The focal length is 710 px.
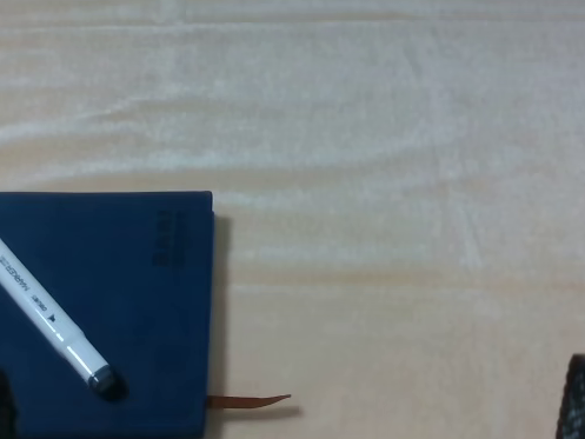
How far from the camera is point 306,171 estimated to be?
0.485 metres

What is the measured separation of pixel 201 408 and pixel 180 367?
0.082ft

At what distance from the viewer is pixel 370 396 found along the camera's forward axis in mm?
384

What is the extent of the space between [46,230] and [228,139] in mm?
143

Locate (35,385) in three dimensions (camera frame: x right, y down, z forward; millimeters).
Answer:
(-132, 85, 364)

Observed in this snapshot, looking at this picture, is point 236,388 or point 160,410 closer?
point 160,410

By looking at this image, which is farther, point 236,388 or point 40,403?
point 236,388

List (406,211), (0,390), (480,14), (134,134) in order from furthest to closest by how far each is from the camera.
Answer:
1. (480,14)
2. (134,134)
3. (406,211)
4. (0,390)

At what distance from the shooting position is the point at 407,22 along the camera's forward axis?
0.593 meters

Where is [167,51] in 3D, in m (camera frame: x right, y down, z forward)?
(-0.097, -0.131, 0.560)

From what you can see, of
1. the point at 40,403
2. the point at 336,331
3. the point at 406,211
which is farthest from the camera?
the point at 406,211

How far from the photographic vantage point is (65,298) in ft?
1.294

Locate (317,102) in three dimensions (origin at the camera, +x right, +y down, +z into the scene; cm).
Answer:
(1.8, -8.6, 52.9)

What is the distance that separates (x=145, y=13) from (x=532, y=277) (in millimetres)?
366

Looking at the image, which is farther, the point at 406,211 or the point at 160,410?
the point at 406,211

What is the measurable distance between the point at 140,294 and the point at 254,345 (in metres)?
0.070

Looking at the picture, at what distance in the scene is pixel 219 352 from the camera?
15.61 inches

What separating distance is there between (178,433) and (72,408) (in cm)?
5.5

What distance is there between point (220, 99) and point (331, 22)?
0.127 metres

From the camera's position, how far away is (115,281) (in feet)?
1.322

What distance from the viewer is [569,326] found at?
16.44 inches

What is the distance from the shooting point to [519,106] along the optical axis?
0.534 m

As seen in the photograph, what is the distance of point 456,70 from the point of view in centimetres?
55.8
